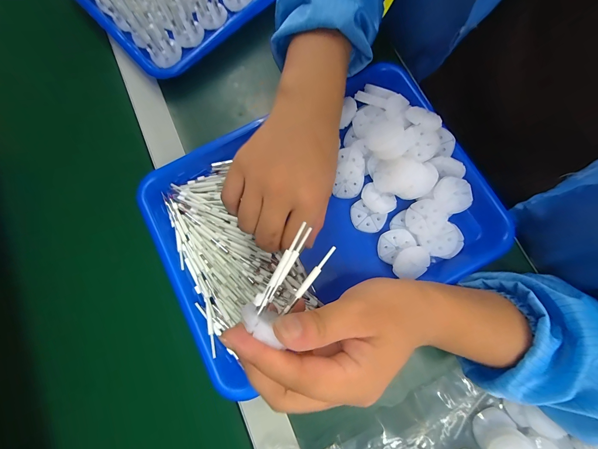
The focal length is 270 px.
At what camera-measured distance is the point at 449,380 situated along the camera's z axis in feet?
0.862

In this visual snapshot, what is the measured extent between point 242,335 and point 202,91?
31.3cm

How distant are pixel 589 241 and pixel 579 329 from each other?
8.4 centimetres

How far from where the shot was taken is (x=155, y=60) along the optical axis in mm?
336

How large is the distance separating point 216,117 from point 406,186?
0.239m

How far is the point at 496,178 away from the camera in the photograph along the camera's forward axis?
309 millimetres

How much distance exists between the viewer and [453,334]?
195 mm

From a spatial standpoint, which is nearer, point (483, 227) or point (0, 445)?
point (483, 227)

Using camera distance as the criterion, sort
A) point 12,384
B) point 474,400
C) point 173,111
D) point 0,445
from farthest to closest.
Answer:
point 12,384, point 0,445, point 173,111, point 474,400

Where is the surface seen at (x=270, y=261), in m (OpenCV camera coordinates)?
(-0.030, 0.038, 0.276)

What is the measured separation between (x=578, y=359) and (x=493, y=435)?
0.378 feet

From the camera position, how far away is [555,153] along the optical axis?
0.268m

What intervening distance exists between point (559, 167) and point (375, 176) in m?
0.180

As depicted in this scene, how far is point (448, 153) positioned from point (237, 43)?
1.005ft

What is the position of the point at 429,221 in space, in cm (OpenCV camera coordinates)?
(13.1, -0.3, 26.8)

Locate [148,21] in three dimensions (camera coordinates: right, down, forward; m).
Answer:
(-0.188, -0.254, 0.333)

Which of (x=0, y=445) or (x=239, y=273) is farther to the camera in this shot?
(x=0, y=445)

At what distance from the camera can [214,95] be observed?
340 millimetres

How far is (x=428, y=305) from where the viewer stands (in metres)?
0.190

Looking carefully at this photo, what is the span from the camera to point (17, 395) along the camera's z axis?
0.568m

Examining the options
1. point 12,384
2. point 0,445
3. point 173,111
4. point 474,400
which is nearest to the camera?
point 474,400

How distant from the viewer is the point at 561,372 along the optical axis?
0.188 m

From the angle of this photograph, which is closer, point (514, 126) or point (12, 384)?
point (514, 126)
